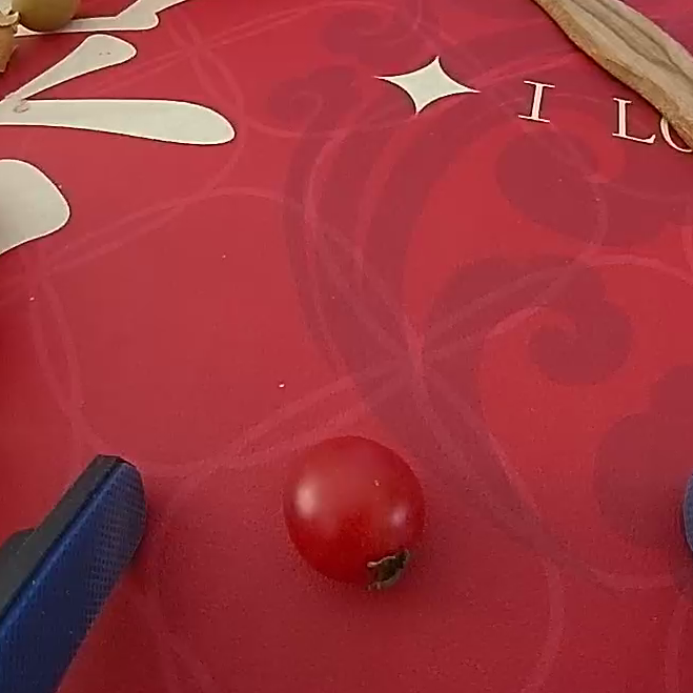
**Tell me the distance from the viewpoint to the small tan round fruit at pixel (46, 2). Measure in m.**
about 0.197 m

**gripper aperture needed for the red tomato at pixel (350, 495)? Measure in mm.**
about 24 mm

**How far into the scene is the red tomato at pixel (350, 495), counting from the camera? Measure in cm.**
about 9.8 cm

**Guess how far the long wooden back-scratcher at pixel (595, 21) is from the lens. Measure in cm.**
about 19.5 cm

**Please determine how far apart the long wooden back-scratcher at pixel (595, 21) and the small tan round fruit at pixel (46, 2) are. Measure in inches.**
about 7.7 in

